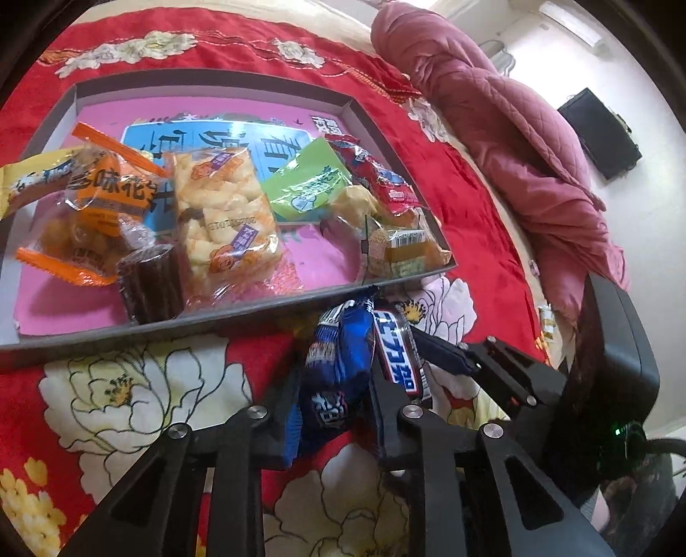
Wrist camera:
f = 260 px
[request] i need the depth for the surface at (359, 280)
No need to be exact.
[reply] 17 centimetres
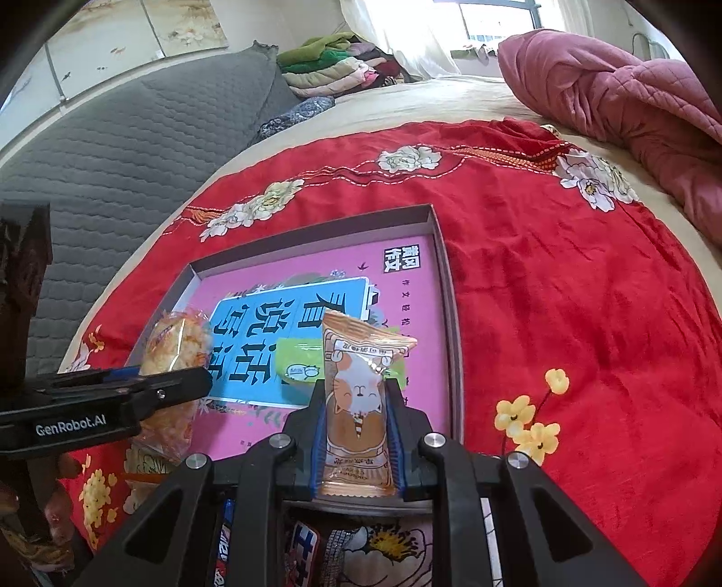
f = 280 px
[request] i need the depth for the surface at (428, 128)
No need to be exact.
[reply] 41 centimetres
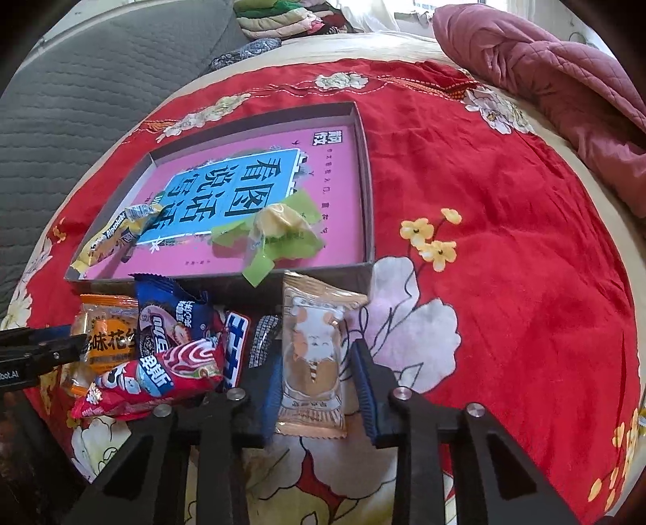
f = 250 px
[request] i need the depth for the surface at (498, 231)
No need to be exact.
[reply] 16 centimetres
